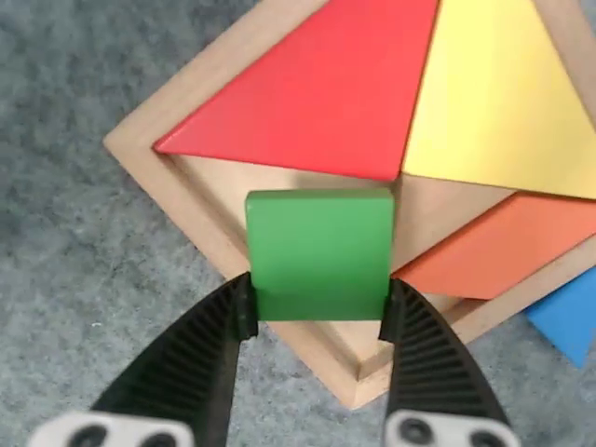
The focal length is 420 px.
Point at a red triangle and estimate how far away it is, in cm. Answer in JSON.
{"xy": [317, 88], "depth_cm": 11.4}
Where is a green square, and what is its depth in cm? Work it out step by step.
Pixel: (320, 250)
Edges: (249, 256), (391, 254)
Apparent size = √((391 − 249)² + (256 − 254)²) = 142 px
Physical size ≈ 3.8 cm
Depth = focal length × physical size / apparent size = 420 × 3.8 / 142 = 11.2 cm
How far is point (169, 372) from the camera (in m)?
0.088
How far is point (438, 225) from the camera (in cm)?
12.7
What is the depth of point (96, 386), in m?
0.153
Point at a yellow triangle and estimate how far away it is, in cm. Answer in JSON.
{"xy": [493, 101], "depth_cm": 11.5}
